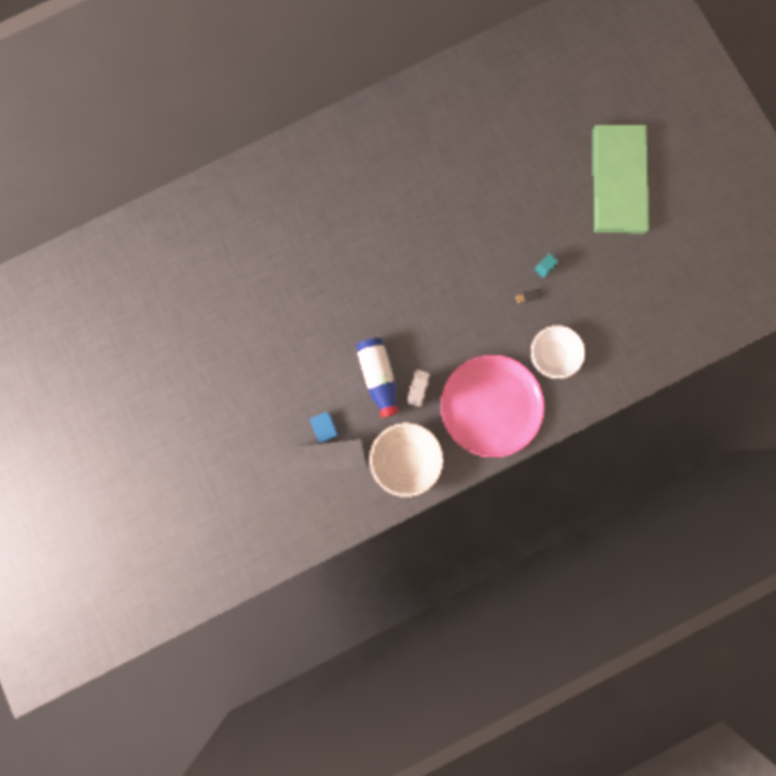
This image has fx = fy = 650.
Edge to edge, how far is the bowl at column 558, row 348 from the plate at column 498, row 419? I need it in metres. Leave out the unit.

0.015

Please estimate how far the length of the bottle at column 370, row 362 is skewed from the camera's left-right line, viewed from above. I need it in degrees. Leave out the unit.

74

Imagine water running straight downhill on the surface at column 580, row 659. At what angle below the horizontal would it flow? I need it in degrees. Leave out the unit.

90

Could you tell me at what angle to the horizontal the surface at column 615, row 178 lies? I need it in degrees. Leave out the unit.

0

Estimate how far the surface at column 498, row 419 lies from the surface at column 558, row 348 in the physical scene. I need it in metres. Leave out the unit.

0.166

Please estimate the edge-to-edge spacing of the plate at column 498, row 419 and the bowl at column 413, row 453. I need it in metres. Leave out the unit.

0.034

